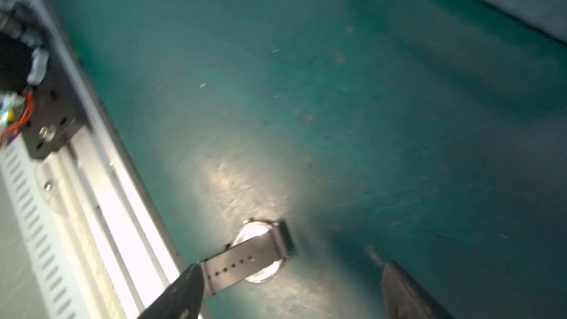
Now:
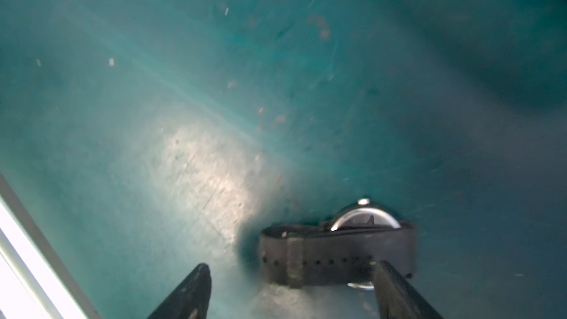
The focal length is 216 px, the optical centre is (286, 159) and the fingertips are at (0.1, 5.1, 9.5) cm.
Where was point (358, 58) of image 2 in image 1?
[365, 75]
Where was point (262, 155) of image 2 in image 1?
[295, 142]
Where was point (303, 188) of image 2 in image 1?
[325, 165]
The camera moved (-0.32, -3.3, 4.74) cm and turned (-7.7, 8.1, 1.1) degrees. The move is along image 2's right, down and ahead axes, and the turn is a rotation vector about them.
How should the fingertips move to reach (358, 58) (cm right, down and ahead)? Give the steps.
In image 1: (365, 75)
Lens distortion: small
Corrected for the turn = (365, 75) rotated by (7.7, -8.1, -1.1) degrees = (334, 43)
Disparity in x = 334 − 358 = -24 px
Pixels from centre = 334 − 286 = 48 px
Depth = (focal length × move right − pixels from centre × move ahead) ÷ disparity = (216 × (-0.32) − 48 × 4.74) ÷ (-24) = (-69.12 − 227.52) ÷ (-24) = -296.64 ÷ (-24) = 12.4 cm
Right of the camera ≈ 4.1 cm
Down from the camera ≈ -5.4 cm
Offset = (right, down, depth) − fingertips = (4.1, -5.4, 12.4) − (0.1, 5.1, 9.5) = (4.0, -10.5, 2.9) cm
Between the fingers? no
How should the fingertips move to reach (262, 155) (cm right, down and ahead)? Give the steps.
In image 1: (295, 142)
Lens distortion: small
Corrected for the turn = (295, 142) rotated by (7.7, -8.1, -1.1) degrees = (264, 112)
Disparity in y = 112 − 155 = -43 px
Pixels from centre = 112 − 159 = -47 px
Depth = (focal length × move down − pixels from centre × move ahead) ÷ disparity = (216 × (-3.3) − (-47) × 4.74) ÷ (-43) = (-712.8 − (-222.78)) ÷ (-43) = -490.02 ÷ (-43) = 11.4 cm
Right of the camera = (x − centre x) × depth ÷ focal length = (262 − 286) × 11.4 ÷ 216 = -1.3 cm
Down from the camera = (y − centre y) × depth ÷ focal length = (155 − 159) × 11.4 ÷ 216 = -0.2 cm
Offset = (right, down, depth) − fingertips = (-1.3, -0.2, 11.4) − (0.1, 5.1, 9.5) = (-1.4, -5.3, 1.9) cm
Between the fingers? no
